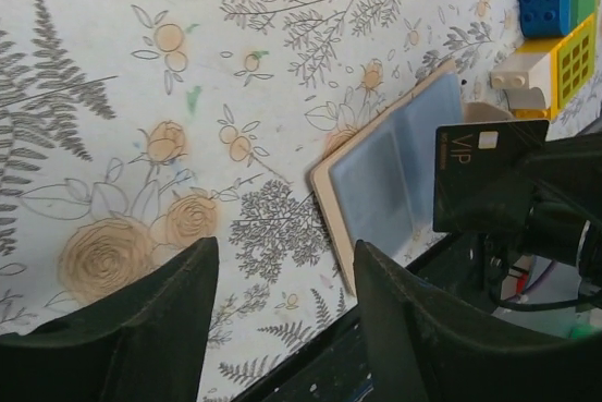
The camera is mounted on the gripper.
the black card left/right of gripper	Right.
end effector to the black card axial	0.077 metres.
